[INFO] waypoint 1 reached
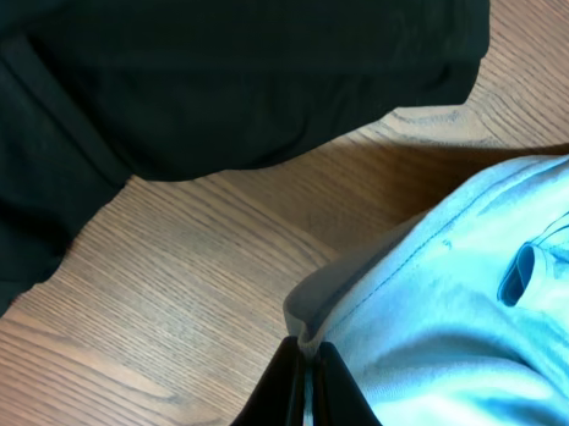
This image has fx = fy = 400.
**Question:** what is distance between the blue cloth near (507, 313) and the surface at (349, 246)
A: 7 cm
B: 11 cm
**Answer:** B

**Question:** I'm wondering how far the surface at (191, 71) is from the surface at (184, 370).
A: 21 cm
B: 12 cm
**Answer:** A

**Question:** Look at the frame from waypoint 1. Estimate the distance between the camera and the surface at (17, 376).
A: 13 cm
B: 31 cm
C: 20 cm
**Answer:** B

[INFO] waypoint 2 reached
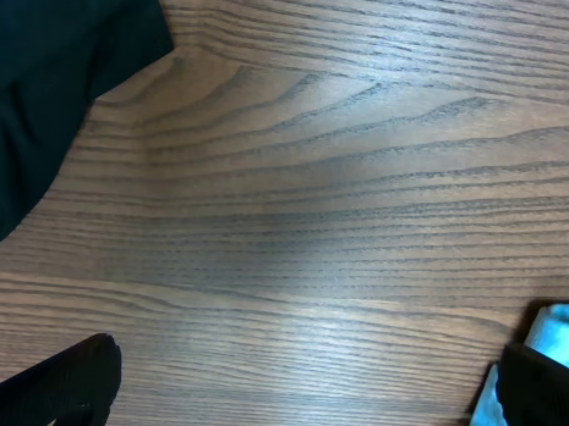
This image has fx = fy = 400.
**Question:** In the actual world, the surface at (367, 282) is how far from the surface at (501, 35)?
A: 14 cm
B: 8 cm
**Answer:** A

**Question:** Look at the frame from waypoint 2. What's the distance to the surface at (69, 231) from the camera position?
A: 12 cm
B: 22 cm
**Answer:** B

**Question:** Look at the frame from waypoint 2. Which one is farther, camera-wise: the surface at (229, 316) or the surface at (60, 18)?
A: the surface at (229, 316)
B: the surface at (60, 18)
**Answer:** A

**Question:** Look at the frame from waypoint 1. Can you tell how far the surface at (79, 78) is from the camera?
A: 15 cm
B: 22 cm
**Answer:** B

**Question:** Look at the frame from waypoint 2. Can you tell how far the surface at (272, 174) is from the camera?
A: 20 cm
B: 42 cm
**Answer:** A

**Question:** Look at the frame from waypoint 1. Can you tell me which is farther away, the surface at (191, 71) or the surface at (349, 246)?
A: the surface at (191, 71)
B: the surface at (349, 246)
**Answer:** B

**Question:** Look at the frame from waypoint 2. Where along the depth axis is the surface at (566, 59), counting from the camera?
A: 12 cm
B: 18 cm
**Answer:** B

